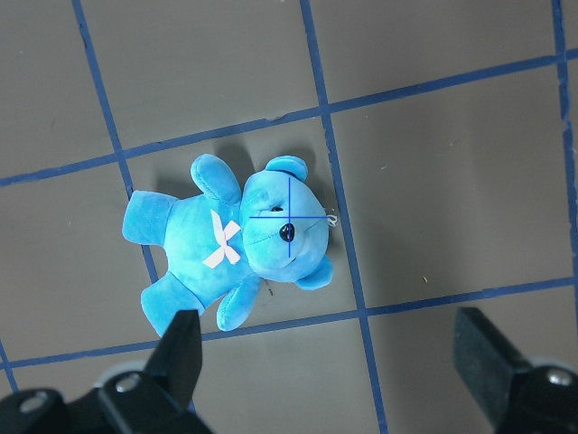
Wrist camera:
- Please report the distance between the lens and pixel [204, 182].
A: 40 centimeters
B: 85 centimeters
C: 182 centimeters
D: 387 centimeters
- A
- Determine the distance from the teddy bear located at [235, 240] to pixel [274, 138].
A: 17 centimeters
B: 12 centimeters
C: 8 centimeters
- B
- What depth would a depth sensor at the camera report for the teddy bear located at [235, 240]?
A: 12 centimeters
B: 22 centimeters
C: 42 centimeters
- C
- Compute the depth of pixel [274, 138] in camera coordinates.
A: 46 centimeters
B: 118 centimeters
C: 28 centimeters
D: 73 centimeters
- A
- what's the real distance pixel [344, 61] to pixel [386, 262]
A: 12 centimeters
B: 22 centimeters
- B
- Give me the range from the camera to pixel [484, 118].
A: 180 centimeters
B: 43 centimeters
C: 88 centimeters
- B
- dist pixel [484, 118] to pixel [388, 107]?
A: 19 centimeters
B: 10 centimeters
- B
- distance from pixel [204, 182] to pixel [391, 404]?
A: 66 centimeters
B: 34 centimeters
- B
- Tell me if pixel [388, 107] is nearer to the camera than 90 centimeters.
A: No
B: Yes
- B
